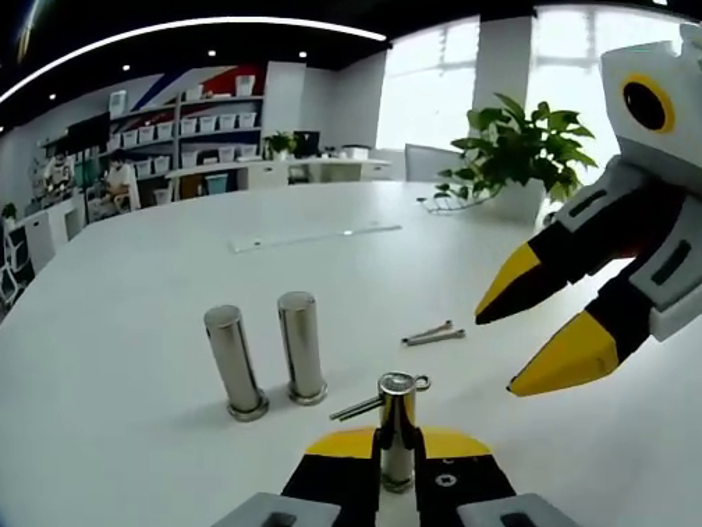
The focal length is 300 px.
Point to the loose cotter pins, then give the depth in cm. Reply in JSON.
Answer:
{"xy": [431, 333], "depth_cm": 22.7}

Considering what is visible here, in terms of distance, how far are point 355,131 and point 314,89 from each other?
1.290 m

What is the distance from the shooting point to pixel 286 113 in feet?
15.701

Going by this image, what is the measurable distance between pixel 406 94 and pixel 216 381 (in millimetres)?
4457

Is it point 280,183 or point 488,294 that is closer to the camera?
point 488,294

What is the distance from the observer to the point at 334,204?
709 millimetres

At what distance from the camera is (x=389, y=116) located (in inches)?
162.13

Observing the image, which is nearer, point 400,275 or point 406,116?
point 400,275

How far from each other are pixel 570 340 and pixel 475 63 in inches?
138.77

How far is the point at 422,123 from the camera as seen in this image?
3.538 metres

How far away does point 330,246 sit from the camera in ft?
1.373

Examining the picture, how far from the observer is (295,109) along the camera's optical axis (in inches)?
190.96

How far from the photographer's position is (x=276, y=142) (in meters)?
3.065

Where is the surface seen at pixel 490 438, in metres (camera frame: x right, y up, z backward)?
(0.077, -0.097, -0.131)

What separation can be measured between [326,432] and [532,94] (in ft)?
10.056

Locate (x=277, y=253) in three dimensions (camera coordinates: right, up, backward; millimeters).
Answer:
(-98, 15, -390)

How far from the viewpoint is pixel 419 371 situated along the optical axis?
0.187 m

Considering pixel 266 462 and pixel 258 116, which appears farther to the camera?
pixel 258 116
